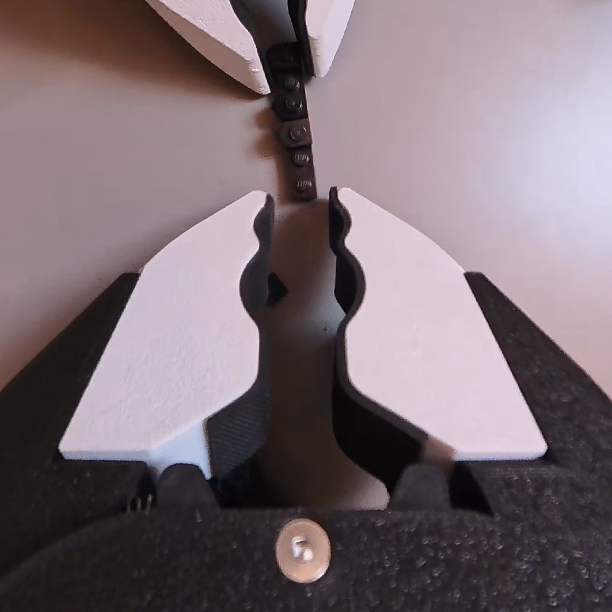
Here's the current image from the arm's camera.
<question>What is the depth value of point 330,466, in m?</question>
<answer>0.156m</answer>
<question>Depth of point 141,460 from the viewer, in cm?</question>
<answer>6.7cm</answer>
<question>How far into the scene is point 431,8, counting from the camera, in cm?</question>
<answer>13.7cm</answer>
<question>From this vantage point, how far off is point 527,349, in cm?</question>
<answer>8.1cm</answer>
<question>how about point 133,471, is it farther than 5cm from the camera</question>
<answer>yes</answer>
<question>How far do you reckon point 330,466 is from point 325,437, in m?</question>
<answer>0.009m</answer>
